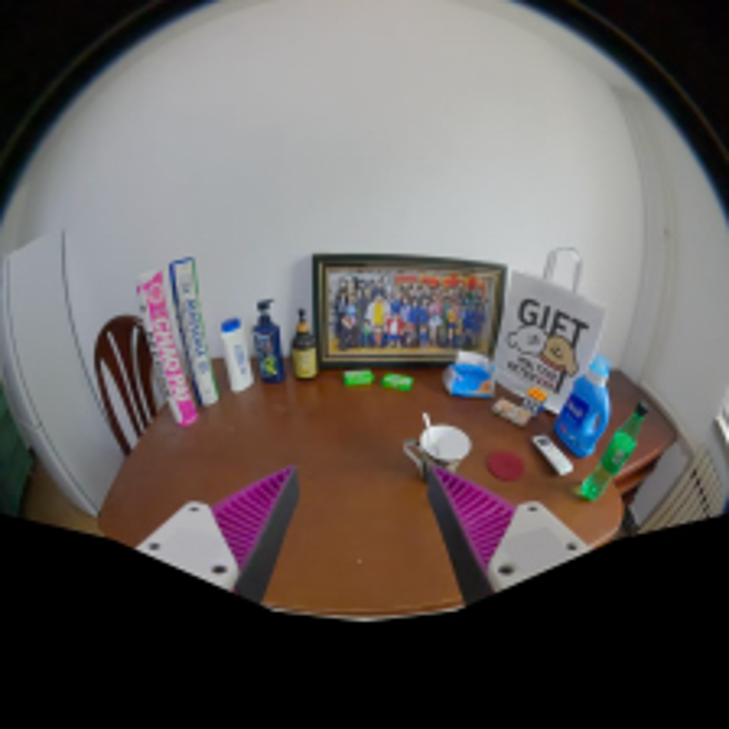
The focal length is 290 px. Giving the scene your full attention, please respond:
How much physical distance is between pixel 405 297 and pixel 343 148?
0.516 meters

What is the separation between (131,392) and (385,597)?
1046 millimetres

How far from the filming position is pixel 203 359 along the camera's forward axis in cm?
64.7

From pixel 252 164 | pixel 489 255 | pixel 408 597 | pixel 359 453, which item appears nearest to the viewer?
pixel 408 597

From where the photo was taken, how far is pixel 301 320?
77.3 centimetres

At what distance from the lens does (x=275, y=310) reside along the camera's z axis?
2.938 feet

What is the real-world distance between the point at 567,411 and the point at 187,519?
77.6cm

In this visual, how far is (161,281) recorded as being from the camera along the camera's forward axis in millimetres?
482

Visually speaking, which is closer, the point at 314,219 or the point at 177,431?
the point at 177,431

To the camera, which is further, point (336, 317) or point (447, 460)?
point (336, 317)

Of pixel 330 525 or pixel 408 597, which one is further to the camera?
pixel 330 525

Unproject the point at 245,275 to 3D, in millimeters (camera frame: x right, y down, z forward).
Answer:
(-384, -285, 830)

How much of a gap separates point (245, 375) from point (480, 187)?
3.084 ft

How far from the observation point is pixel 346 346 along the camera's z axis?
0.889 metres

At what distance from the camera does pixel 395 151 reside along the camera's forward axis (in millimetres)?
680

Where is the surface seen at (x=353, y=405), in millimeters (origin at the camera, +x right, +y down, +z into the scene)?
(-31, 110, 745)

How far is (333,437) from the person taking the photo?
634mm

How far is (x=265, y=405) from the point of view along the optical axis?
28.60 inches

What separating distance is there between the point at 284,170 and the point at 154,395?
0.941 m

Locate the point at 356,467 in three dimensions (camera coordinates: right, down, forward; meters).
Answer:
(-0.018, 0.212, 0.558)

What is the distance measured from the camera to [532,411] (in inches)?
27.27

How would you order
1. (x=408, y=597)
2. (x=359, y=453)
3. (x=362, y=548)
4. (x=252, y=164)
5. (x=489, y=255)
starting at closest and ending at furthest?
(x=408, y=597), (x=362, y=548), (x=359, y=453), (x=252, y=164), (x=489, y=255)

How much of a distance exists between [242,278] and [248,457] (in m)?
0.571
